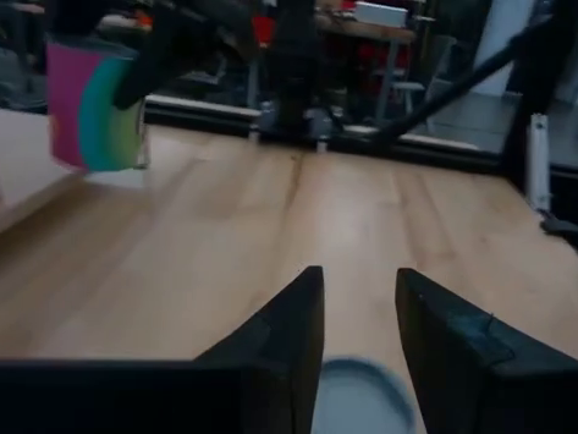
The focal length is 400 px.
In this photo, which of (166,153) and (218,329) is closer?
(218,329)

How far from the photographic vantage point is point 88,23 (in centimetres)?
31.3

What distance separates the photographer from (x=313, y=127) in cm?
64.9

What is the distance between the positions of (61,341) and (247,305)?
0.384ft

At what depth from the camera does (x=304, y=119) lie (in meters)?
0.638

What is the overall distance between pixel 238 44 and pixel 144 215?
0.197 meters

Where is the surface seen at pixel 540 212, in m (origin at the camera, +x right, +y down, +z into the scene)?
(0.344, -0.007, 0.506)

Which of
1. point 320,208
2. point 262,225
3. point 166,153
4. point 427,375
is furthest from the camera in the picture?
point 166,153

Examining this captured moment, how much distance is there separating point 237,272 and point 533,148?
1.573 ft

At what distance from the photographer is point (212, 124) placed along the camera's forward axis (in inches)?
25.91

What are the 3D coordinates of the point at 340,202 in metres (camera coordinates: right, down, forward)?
(0.062, -0.018, 0.474)

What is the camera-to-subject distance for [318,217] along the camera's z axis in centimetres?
43.6

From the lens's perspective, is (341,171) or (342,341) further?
(341,171)

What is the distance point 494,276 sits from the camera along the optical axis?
36.1 centimetres

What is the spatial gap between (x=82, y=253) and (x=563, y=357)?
350 millimetres

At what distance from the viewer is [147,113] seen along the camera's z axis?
0.657 meters

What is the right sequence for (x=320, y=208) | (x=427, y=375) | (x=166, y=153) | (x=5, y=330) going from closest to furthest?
(x=427, y=375) → (x=5, y=330) → (x=320, y=208) → (x=166, y=153)

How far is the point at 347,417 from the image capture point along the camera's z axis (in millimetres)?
222

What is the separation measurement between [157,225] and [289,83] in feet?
1.066

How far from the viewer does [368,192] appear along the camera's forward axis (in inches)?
20.01

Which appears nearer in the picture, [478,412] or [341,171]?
[478,412]

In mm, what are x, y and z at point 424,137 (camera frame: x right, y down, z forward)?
(241, -141, 681)

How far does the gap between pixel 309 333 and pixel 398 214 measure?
0.409 m
